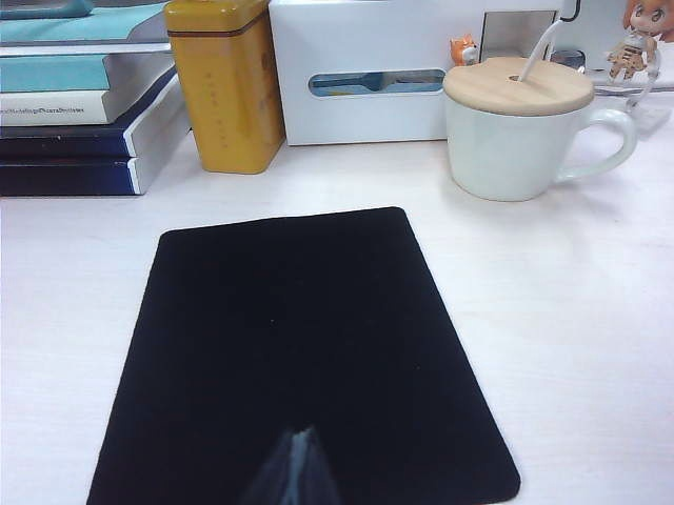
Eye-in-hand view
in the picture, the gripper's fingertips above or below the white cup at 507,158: Below
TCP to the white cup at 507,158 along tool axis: 26.6 cm
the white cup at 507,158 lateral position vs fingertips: Right 12.0 cm
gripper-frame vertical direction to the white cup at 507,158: Down
